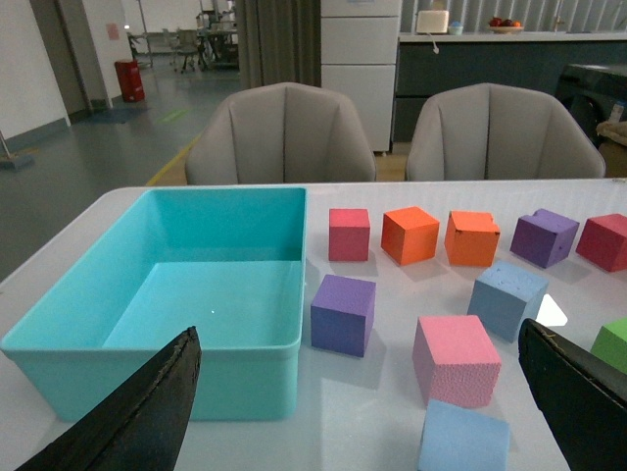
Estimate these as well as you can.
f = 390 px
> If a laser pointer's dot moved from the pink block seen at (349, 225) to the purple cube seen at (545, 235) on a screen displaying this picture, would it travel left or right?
right
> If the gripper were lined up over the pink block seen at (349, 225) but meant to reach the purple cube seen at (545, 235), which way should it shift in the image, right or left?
right
